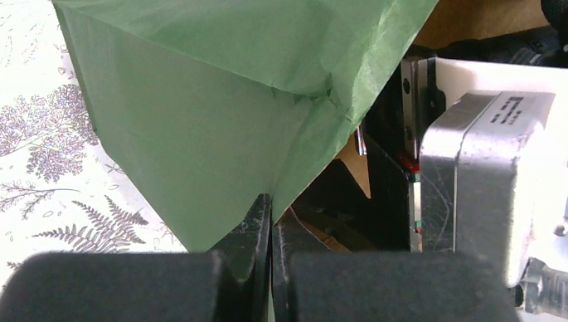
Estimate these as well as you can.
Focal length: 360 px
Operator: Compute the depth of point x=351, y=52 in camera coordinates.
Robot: 11.0 centimetres
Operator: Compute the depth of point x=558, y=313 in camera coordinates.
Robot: 9.8 centimetres
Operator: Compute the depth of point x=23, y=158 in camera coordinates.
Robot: 32.3 centimetres
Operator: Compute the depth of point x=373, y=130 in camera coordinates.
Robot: 18.4 centimetres
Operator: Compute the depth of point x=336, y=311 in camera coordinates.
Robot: 3.1 centimetres
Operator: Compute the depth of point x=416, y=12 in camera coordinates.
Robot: 11.1 centimetres
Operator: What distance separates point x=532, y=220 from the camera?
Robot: 9.0 centimetres
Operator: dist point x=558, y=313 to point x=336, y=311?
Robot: 10.1 centimetres
